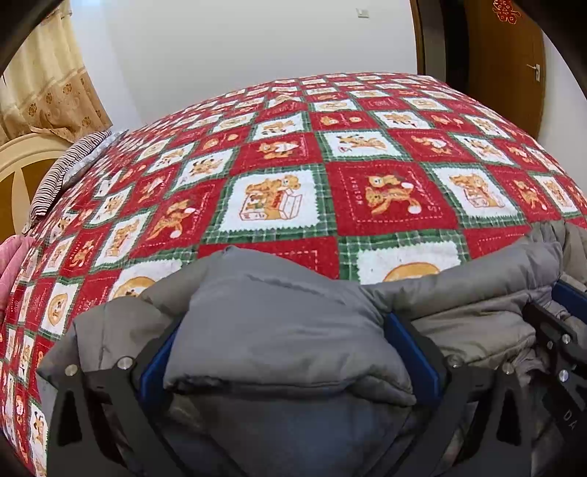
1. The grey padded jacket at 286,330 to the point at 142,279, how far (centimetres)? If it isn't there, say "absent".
14.4
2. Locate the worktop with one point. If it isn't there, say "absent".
absent
